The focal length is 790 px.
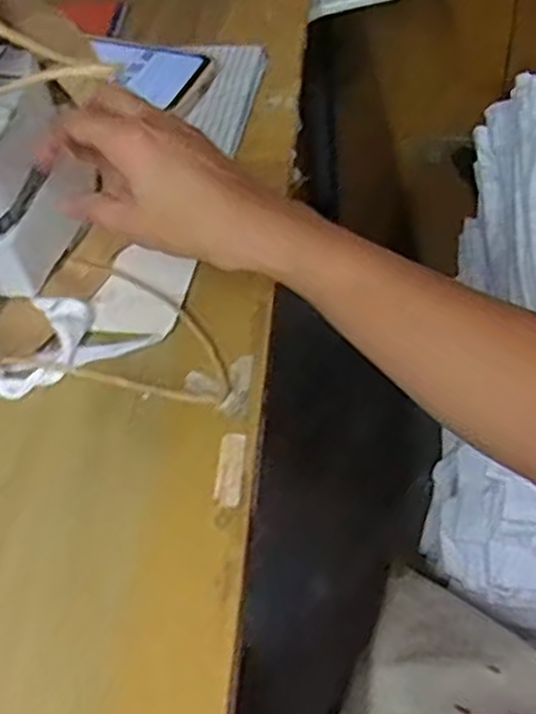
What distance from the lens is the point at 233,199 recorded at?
0.352 metres

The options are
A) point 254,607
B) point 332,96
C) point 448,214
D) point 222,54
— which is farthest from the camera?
point 448,214

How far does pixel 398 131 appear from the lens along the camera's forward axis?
1.158m

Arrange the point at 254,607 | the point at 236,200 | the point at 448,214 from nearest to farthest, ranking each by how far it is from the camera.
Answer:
the point at 236,200 < the point at 254,607 < the point at 448,214

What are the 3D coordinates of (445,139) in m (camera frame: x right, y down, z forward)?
(0.269, -0.330, 1.156)

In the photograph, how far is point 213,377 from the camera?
0.429 m

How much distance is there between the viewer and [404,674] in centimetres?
60.6

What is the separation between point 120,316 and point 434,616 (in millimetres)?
377

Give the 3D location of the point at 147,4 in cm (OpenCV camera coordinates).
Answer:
(-10.9, -31.6, 69.0)

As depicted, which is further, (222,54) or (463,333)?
(222,54)

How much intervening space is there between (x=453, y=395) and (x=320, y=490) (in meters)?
0.580

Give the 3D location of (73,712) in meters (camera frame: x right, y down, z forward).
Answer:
(-0.074, 0.137, 0.342)

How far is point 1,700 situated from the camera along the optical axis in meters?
0.349

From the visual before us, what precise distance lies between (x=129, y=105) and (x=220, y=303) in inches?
4.85

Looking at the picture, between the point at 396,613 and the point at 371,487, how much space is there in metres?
0.266

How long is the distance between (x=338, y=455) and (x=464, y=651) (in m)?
0.334

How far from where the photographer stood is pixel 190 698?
33.7 centimetres

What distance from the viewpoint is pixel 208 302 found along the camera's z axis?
45.2 cm

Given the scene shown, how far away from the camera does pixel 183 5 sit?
67.9 cm

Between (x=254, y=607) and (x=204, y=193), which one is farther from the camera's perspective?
(x=254, y=607)

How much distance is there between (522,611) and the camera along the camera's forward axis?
705mm

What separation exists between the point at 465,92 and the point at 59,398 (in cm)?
87.7

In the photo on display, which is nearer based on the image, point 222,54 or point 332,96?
point 222,54
